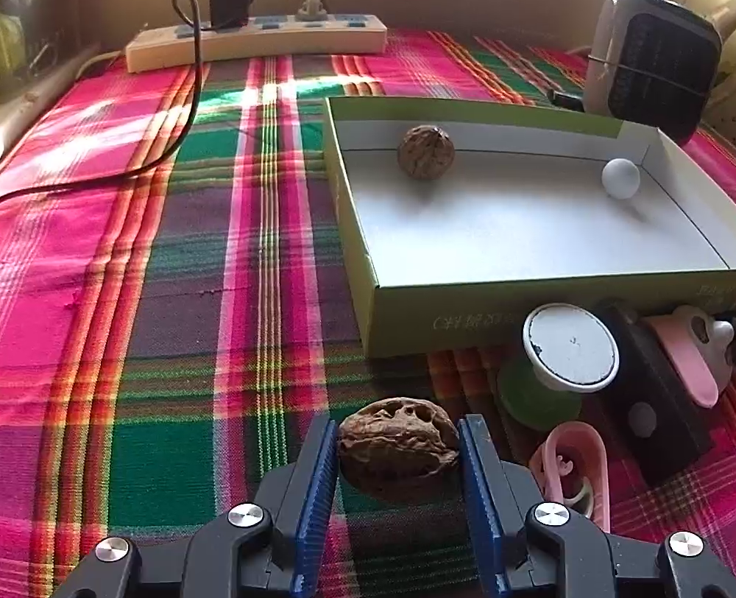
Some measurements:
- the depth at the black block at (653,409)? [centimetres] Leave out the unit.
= 12.9
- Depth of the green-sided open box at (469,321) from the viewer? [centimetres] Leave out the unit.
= 15.1
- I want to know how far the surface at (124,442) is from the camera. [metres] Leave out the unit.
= 0.130
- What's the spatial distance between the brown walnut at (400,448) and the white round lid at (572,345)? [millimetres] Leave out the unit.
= 65
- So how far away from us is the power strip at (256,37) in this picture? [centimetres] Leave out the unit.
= 36.4
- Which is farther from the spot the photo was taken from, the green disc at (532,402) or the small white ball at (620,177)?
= small white ball
